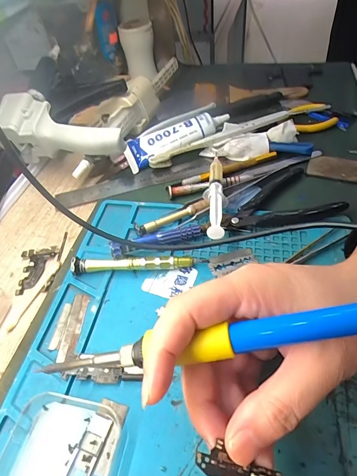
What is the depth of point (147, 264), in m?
0.267
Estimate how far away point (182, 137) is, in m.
0.371
